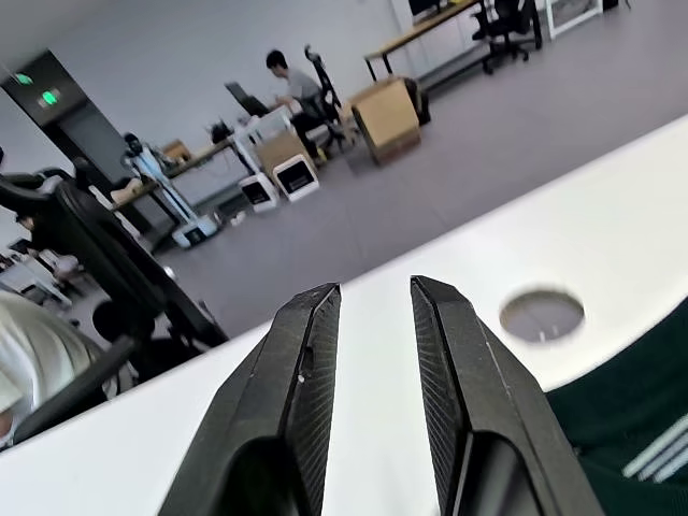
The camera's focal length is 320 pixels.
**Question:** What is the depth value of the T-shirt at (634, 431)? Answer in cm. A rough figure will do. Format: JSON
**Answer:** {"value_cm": 17}

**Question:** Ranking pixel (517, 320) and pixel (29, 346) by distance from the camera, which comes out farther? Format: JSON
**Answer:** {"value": "pixel (29, 346)"}

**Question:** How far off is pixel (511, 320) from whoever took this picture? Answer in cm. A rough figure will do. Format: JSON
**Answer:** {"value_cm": 25}

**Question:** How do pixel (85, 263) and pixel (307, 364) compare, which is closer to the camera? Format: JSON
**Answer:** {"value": "pixel (307, 364)"}

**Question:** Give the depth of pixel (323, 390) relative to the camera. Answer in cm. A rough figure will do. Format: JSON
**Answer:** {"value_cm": 7}

